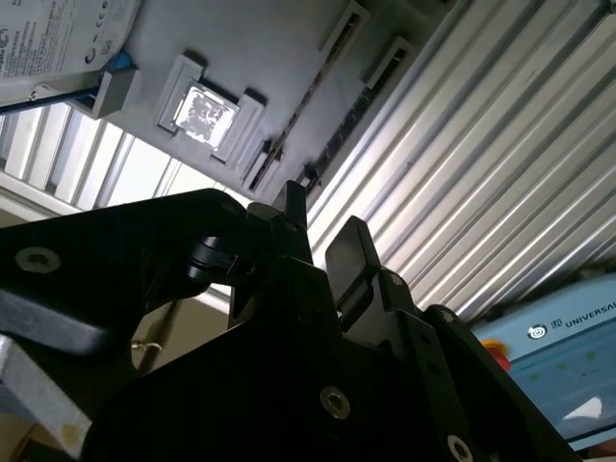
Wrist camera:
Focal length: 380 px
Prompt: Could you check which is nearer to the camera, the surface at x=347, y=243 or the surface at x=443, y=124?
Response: The surface at x=347, y=243

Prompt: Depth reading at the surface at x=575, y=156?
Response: 299 millimeters

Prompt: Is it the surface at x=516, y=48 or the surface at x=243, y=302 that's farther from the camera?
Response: The surface at x=516, y=48

